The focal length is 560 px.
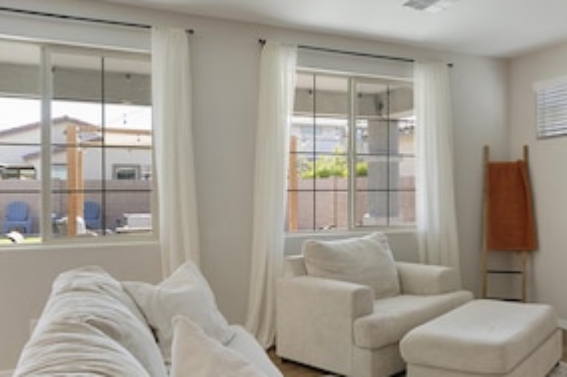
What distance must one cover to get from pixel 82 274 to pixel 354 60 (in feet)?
10.0

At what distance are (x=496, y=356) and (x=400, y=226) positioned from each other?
2.44 meters

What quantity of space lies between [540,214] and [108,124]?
3.71 m

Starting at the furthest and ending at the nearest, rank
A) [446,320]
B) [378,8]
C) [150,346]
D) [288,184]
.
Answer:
1. [288,184]
2. [378,8]
3. [446,320]
4. [150,346]

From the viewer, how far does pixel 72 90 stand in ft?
14.7

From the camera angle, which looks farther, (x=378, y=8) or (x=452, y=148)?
(x=452, y=148)

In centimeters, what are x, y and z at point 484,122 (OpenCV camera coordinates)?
(198, -65, 529)

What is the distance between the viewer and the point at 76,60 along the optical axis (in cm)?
447

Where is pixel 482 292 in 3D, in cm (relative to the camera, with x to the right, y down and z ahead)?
(190, 100, 511)

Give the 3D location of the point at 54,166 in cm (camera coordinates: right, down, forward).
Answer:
(-153, -15, 442)

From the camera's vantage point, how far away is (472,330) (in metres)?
3.09

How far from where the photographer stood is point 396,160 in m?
5.19

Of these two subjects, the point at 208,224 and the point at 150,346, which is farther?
the point at 208,224

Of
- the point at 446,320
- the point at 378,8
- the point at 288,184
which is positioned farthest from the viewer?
the point at 288,184

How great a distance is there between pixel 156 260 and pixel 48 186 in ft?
2.88

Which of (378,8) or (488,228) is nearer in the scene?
(378,8)

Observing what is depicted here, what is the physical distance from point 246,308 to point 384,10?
8.21ft

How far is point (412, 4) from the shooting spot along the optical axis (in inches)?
153

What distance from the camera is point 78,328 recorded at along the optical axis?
5.70ft

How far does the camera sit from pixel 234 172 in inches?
181

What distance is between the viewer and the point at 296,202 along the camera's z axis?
4.92 m

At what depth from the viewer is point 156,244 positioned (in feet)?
14.6

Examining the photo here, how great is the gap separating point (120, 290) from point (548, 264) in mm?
3775
